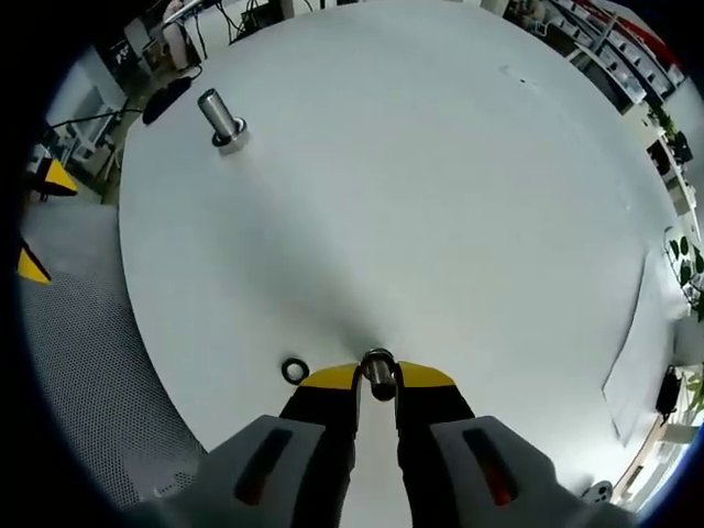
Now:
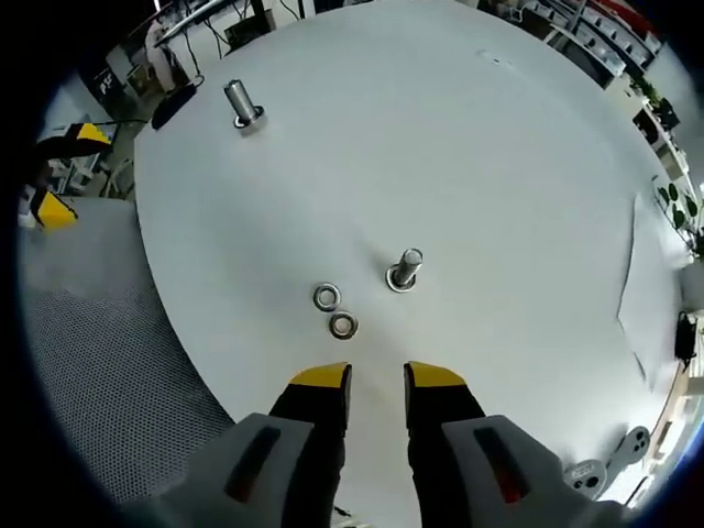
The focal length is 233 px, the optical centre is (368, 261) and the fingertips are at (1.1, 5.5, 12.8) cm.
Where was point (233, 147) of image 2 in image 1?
[212, 163]
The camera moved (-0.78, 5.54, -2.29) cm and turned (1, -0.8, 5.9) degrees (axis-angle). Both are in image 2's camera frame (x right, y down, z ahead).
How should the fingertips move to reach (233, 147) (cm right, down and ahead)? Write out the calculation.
In image 1: (212, 163)
Lens distortion: too large to triangulate
Depth: about 20.0 cm
Right of the camera: about -14.7 cm
Down from the camera: about -12.4 cm
From the fingertips = (right, down, depth) - fingertips = (-14.7, -12.4, 20.0) - (1.1, 5.5, 12.8) = (-15.8, -17.9, 7.2) cm
Between the fingers? no
